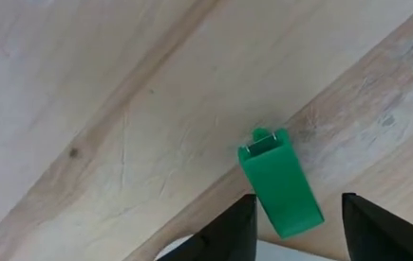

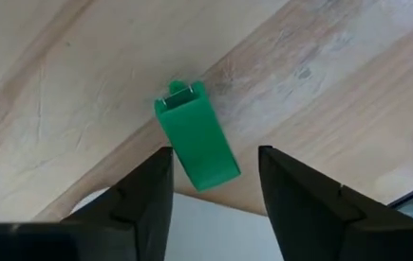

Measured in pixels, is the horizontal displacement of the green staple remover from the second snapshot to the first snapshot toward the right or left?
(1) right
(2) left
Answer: (1) right
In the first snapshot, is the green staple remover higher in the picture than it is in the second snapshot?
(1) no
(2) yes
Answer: (1) no
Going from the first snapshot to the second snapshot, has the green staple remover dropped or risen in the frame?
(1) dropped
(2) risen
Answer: (2) risen
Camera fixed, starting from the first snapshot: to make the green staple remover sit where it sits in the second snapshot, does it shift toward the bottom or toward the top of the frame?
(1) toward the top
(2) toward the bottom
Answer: (1) toward the top
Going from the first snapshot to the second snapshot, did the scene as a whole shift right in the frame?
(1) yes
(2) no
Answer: (2) no
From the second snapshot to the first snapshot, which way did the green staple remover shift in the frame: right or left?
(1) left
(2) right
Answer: (2) right
